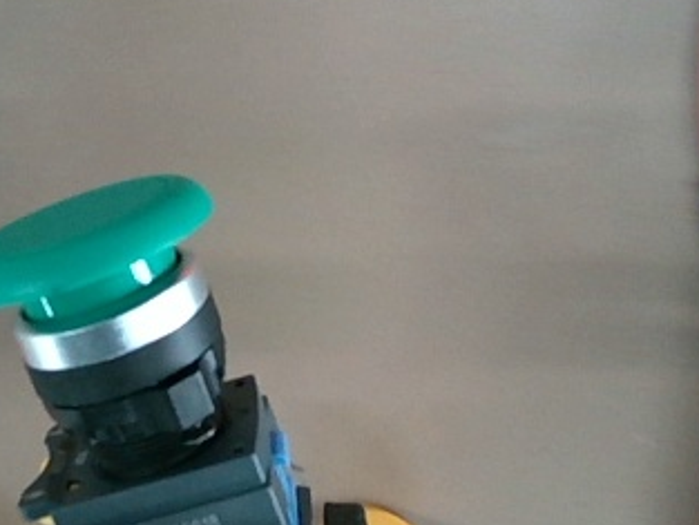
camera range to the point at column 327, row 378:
11.7 in.
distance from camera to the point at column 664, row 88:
10.3 in.
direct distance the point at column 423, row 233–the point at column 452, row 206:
0.5 in.
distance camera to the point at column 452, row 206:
10.8 in.
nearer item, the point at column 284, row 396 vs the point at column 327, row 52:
The point at column 327, row 52.
